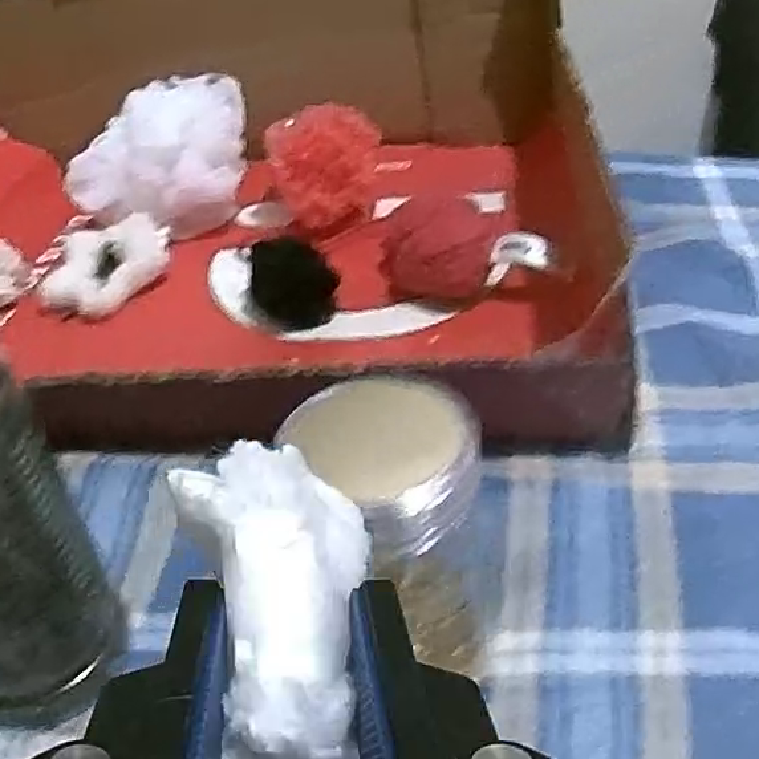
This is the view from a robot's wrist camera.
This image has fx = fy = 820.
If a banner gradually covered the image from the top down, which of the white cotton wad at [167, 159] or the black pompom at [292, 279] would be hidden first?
The white cotton wad.

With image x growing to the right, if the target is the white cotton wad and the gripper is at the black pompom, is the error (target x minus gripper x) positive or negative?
Negative.

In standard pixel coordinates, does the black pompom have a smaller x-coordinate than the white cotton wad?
No.

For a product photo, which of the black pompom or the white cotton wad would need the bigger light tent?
The white cotton wad.

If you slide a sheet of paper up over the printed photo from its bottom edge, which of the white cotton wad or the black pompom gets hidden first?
The black pompom.

